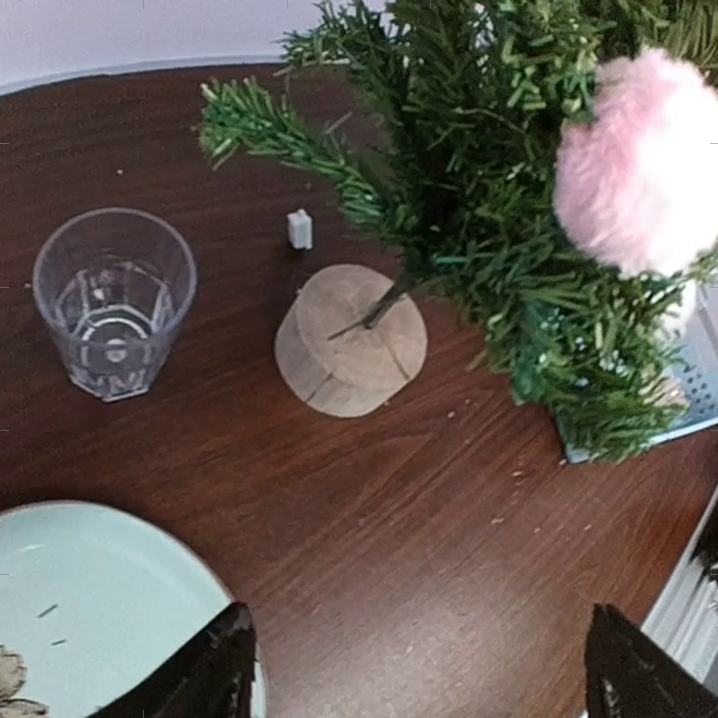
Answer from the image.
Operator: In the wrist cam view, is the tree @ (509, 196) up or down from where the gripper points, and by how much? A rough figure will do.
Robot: 7 centimeters up
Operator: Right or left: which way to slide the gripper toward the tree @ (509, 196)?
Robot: Right
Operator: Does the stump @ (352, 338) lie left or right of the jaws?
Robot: Left
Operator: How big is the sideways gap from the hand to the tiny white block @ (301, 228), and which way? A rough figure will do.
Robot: 9 centimeters to the left
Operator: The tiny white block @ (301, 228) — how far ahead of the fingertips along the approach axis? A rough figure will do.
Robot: 32 centimeters
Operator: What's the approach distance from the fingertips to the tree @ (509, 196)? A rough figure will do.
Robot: 13 centimeters
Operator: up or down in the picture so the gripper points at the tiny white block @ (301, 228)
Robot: Up
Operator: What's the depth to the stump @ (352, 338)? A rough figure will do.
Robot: 32 centimeters
